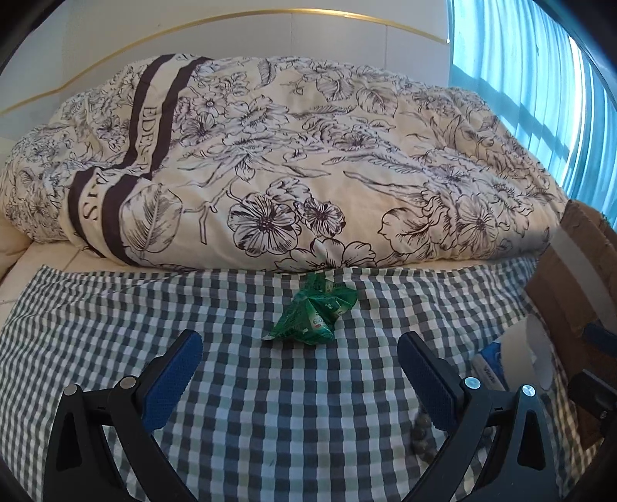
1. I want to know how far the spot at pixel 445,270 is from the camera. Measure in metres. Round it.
The camera is 0.26 metres from the spot at pixel 445,270.
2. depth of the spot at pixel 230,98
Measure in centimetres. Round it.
That's 40 centimetres.
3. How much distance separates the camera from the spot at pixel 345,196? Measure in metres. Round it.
It's roughly 0.25 metres from the lens.
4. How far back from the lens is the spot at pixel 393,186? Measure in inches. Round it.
Its depth is about 10 inches.
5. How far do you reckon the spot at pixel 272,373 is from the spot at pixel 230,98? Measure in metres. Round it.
approx 0.50 metres
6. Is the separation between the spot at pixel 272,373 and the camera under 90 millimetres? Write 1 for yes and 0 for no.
0
